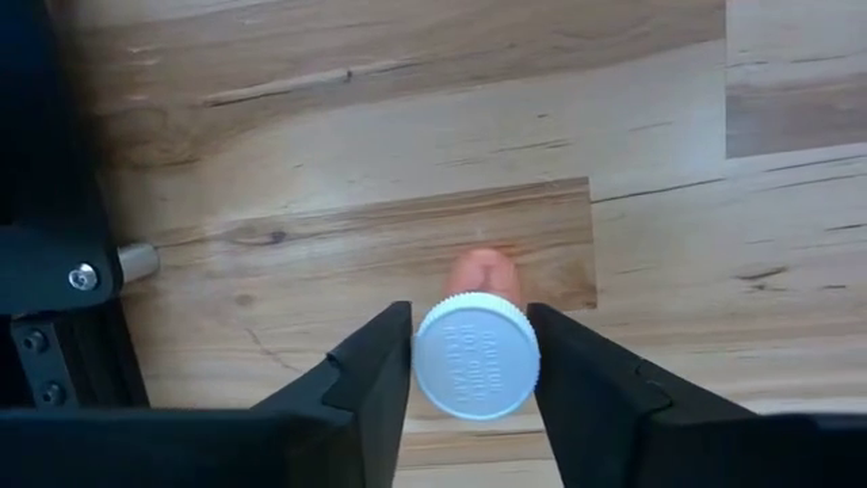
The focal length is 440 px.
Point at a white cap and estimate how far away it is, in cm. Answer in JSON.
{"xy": [477, 346], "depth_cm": 8.8}
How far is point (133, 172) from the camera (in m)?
0.159
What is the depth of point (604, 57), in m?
0.128
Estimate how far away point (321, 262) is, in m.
0.157
